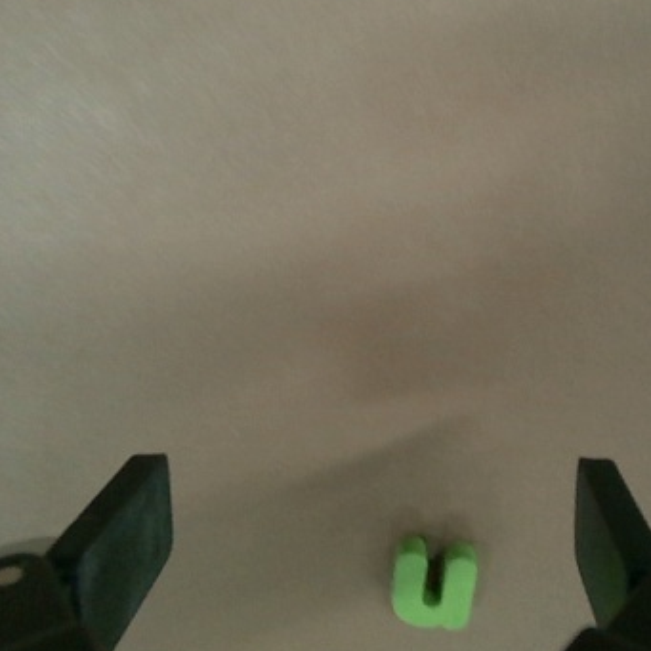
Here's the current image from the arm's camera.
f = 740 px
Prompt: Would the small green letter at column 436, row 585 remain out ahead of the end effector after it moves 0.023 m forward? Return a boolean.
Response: true

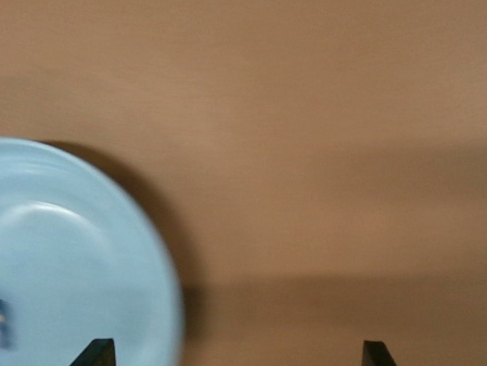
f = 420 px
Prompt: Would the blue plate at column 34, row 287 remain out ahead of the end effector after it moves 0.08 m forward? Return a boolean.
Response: true

